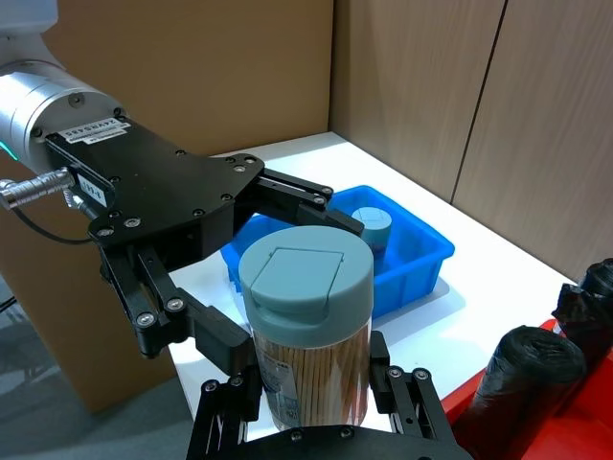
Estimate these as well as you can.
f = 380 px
**How far from the point at <198, 249> is the jar at <306, 287>?
a) 124 mm b) 234 mm c) 66 mm d) 443 mm**
c)

**farther from camera: the jar at <306, 287> or the point at <503, 150>?
a) the jar at <306, 287> b) the point at <503, 150>**
b)

**How far away does the point at <575, 190> sit from the point where this was shot?
a) 1004 mm b) 471 mm c) 221 mm**
b)

